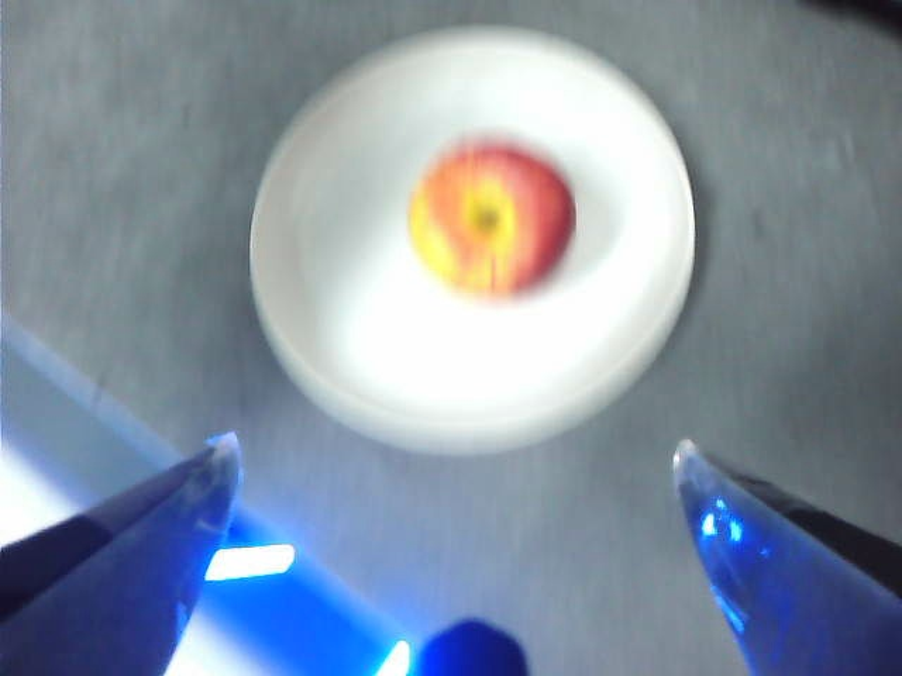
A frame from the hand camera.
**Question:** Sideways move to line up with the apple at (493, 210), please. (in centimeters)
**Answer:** 1.3 right

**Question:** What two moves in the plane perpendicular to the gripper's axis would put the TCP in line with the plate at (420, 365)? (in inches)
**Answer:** 0.8 left, 1.9 down

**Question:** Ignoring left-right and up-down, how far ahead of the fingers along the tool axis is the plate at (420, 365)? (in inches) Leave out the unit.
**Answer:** 6.3

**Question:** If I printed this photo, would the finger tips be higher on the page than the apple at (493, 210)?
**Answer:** no

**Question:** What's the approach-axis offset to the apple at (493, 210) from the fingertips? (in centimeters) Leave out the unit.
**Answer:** 12.9

